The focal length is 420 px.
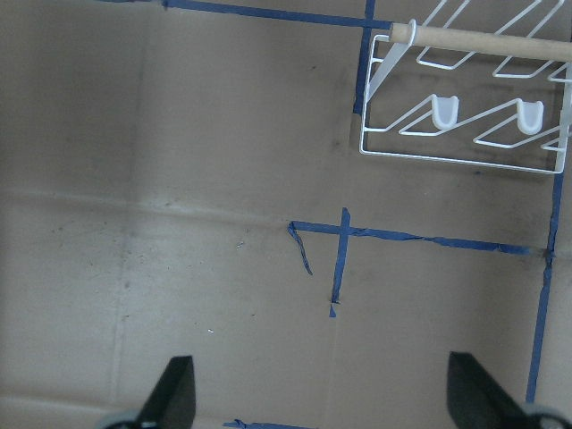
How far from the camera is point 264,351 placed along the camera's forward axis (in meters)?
0.485

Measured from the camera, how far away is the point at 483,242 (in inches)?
18.86

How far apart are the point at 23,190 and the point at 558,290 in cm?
63.2

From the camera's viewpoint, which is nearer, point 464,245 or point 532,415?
point 532,415

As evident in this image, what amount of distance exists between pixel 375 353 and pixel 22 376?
0.418 m

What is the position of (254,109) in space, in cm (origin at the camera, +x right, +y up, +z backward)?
(-3.9, 12.1, -48.0)

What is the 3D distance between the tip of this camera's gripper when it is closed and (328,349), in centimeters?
34.1

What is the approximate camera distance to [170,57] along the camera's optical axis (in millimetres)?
480

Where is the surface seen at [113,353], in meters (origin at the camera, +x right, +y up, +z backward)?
(-0.204, -0.163, -0.488)

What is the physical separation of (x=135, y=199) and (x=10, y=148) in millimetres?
159

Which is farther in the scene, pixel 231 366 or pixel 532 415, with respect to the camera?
pixel 231 366

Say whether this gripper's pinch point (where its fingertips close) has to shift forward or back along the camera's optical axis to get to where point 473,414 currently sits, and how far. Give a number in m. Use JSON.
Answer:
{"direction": "back", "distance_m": 0.036}

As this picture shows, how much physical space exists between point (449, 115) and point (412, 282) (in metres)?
0.228

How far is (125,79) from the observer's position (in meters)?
0.481

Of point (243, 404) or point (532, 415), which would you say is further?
point (243, 404)

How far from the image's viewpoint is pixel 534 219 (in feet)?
1.568

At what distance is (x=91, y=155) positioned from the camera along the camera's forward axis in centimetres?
48.3

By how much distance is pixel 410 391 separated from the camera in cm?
48.4

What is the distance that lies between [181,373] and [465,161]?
432mm

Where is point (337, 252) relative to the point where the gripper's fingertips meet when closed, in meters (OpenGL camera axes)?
(0.046, 0.014, -0.322)

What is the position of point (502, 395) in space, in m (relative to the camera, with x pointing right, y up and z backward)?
(0.059, -0.050, -0.115)

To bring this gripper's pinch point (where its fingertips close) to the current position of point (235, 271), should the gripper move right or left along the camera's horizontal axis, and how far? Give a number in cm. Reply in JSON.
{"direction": "left", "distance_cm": 7.3}

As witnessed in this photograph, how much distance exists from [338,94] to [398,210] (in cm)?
15.0

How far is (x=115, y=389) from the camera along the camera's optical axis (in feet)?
1.605

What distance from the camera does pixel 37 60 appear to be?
482 millimetres
